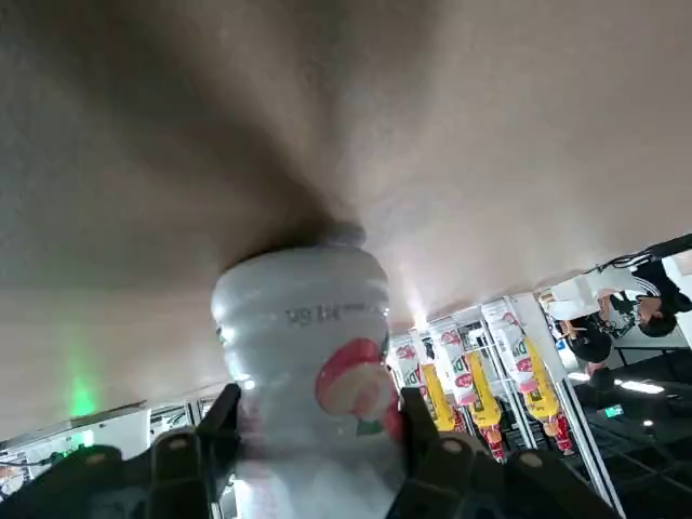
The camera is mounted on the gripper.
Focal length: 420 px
viewer distance to point (268, 248) = 132mm
distance from camera to point (84, 231) = 87mm
camera range to point (27, 448) = 676mm
depth reading for point (307, 165) = 89mm
